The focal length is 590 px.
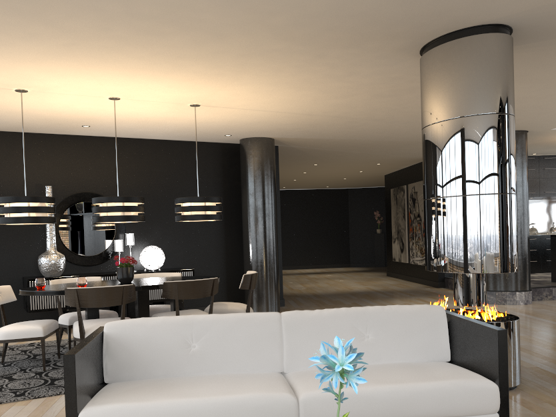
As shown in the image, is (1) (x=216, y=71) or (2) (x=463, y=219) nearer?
(2) (x=463, y=219)

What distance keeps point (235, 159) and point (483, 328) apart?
23.4ft

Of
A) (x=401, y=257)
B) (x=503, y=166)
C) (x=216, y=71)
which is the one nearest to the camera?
(x=503, y=166)

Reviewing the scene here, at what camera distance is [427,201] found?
4.83 m

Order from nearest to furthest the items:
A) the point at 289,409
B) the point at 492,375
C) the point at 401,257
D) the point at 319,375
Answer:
1. the point at 319,375
2. the point at 289,409
3. the point at 492,375
4. the point at 401,257

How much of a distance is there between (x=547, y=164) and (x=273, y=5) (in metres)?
10.3

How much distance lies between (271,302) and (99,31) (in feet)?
18.2

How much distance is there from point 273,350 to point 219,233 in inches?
251

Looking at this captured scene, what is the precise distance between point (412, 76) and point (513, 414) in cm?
336

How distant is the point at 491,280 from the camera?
9256mm

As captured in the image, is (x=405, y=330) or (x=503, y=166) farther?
(x=503, y=166)

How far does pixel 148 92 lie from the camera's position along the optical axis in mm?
6179

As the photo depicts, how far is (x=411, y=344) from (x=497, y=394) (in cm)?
64

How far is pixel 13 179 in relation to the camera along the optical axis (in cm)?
811

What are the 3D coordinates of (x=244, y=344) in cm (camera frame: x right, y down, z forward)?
(-18, 74, 317)

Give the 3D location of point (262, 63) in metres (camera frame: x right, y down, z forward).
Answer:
(-0.13, -1.26, 5.26)

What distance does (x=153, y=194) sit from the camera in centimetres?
901

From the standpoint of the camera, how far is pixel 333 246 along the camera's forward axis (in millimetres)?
20224

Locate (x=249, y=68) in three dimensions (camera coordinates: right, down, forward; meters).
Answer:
(-0.25, -1.26, 5.39)

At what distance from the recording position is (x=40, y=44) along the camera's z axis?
4634 millimetres

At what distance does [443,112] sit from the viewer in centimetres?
460

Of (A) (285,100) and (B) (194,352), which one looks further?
(A) (285,100)

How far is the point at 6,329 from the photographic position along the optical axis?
5587 millimetres
